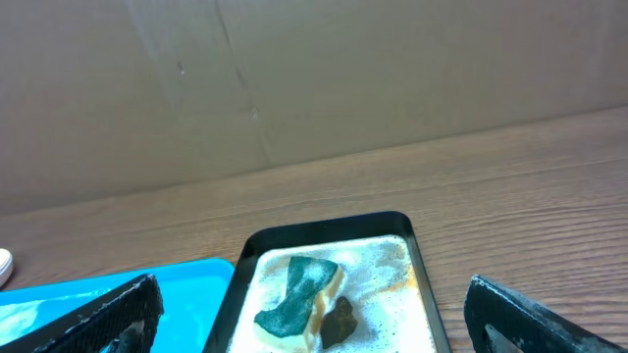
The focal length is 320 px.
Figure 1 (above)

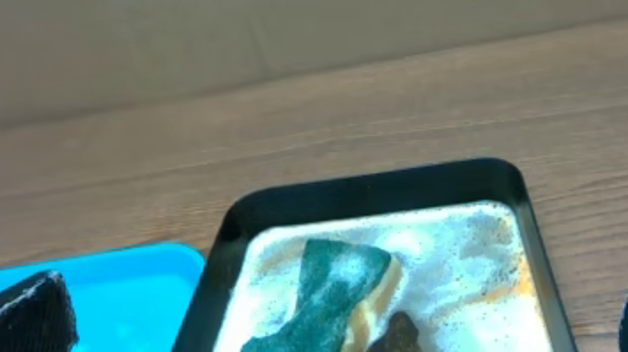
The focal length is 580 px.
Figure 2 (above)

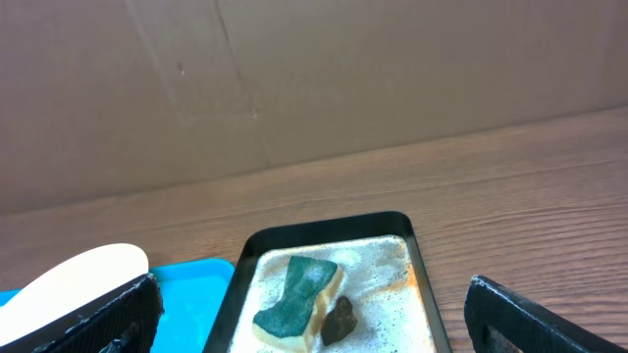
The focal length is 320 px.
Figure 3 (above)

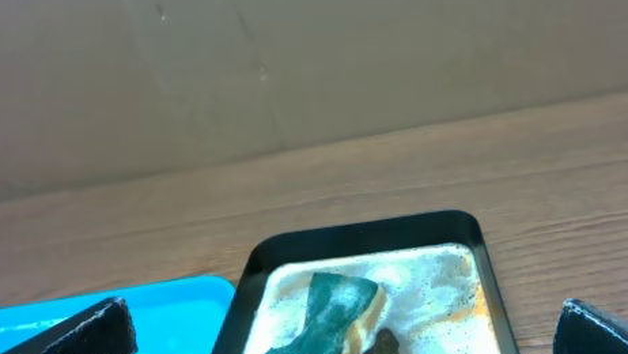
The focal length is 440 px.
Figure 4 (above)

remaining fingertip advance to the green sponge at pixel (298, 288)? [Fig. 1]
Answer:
152 mm
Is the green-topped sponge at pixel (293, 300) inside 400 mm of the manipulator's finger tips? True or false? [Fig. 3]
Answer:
true
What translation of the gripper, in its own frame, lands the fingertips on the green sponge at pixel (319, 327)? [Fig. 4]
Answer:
15 mm left / 147 mm down / 145 mm forward
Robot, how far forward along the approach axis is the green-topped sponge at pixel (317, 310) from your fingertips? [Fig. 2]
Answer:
145 mm
